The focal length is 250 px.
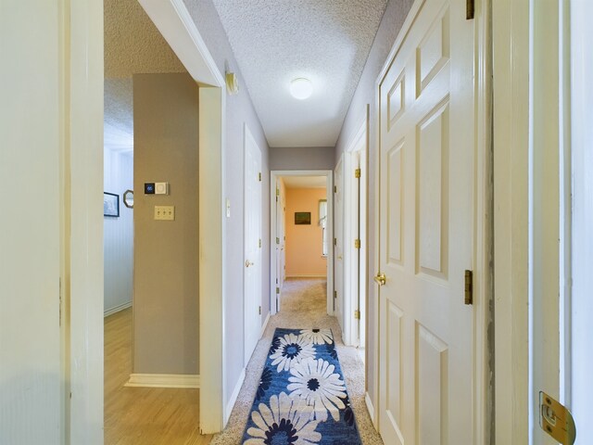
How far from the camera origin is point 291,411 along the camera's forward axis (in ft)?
5.32

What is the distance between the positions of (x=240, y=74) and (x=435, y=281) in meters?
1.98

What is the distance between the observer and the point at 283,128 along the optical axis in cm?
302

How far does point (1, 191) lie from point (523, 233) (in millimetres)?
843

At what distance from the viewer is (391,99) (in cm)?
129

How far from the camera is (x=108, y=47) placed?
67.1 inches

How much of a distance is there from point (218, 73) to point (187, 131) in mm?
674

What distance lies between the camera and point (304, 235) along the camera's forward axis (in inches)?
261

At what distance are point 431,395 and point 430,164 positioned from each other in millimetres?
824

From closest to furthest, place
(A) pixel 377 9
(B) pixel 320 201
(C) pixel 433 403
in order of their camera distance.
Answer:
(C) pixel 433 403
(A) pixel 377 9
(B) pixel 320 201

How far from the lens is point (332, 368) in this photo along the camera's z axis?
84.0 inches

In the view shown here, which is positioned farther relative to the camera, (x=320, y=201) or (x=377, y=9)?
(x=320, y=201)

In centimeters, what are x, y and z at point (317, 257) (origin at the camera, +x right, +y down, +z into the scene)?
(55, 91, 658)

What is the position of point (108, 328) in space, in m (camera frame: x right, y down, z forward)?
(-2.20, 1.25, 2.95)

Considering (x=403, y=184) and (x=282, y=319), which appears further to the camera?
(x=282, y=319)

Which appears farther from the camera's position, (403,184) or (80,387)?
(403,184)

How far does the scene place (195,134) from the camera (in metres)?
1.95

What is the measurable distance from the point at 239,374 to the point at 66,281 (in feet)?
5.69

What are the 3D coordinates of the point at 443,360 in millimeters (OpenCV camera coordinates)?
(485, 455, 831)

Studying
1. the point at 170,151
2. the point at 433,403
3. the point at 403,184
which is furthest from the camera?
the point at 170,151

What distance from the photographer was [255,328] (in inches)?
101

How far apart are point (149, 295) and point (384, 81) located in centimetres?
219

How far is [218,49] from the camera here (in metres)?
1.47
